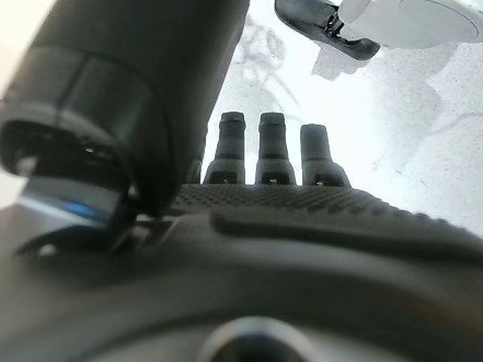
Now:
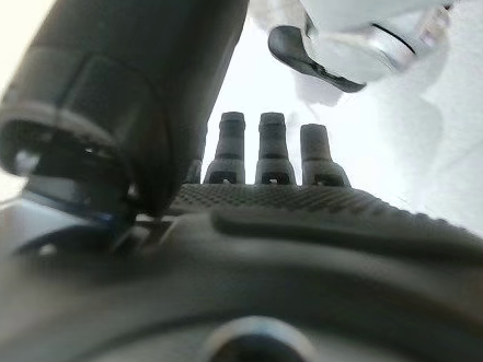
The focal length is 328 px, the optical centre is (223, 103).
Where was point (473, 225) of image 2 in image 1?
[466, 205]
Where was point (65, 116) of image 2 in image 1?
on the gripper
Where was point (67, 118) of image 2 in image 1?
on the gripper
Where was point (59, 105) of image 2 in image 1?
on the gripper
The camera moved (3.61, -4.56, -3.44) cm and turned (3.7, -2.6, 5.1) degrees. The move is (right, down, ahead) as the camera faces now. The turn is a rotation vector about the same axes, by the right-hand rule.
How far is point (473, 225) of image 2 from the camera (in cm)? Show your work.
In image 1: (466, 205)
Lens distortion: small
With the camera's turn undone = (466, 205) rotated by (-3.7, 2.6, -5.1) degrees = (505, 209)
Parallax in x = 505 − 473 = 32 px
Pixels from centre = 505 − 223 = 282 px
Depth = (focal length × move right − pixels from centre × move ahead) ÷ parallax = (328 × 3.61 − 282 × (-3.44)) ÷ 32 = (1184.08 − (-970.08)) ÷ 32 = 2154.16 ÷ 32 = 67.3 cm
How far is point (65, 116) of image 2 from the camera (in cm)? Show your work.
In image 1: it moves with the camera, so can't triangulate
Depth by eye ≈ 4.7 cm
